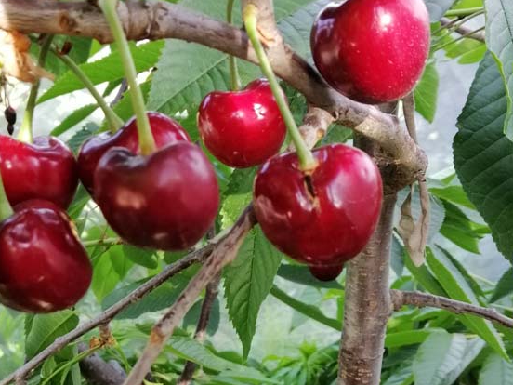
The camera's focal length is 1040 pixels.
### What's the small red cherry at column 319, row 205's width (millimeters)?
approx. 25 millimeters

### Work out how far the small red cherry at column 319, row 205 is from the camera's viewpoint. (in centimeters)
approx. 20 centimeters

